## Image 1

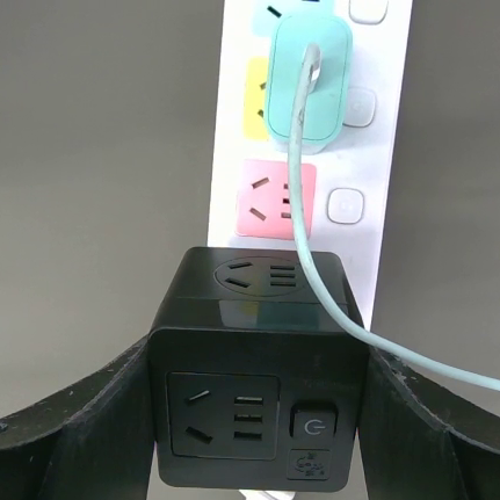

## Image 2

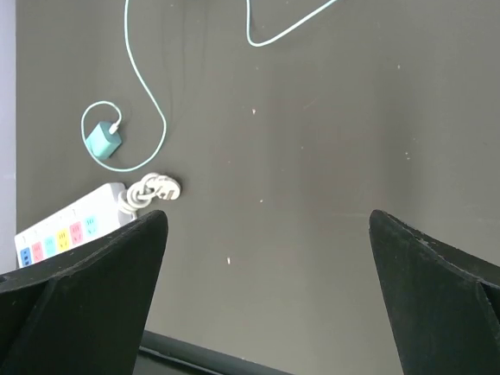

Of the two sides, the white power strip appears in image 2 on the left.
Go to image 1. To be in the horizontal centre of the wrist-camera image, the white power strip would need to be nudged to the left.
